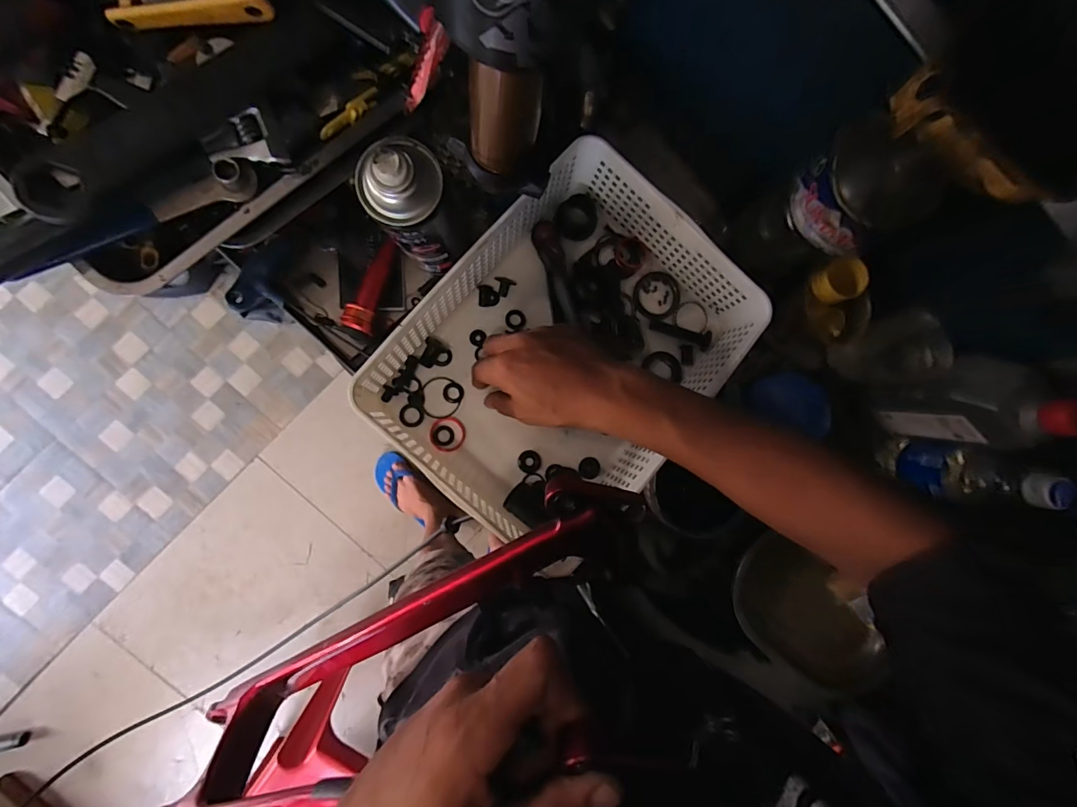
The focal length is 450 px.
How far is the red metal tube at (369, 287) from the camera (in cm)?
45.3
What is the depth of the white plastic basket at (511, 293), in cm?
43.4
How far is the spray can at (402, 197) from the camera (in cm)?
37.6
